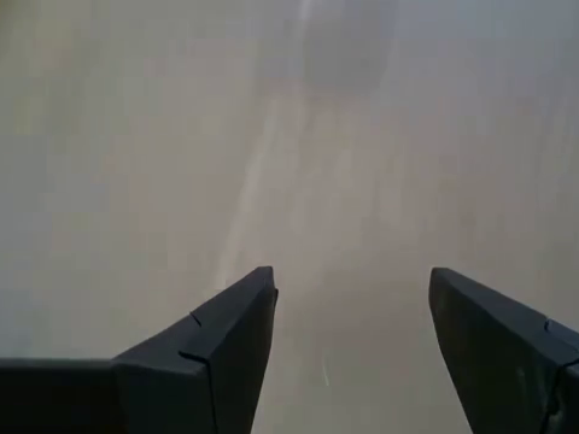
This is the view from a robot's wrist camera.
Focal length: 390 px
I need to know: is point column 421, row 244 nearer the camera than point column 22, row 75 is? Yes or no? Yes
Distance from point column 220, row 121 to point column 326, row 191? Approximately 8.5 centimeters
Depth to point column 278, row 117, please. Approximately 25.5 centimeters
At what distance from the camera does point column 326, row 191 appear? Approximately 24.2 centimeters
distance camera point column 354, row 153 Approximately 24.4 centimeters
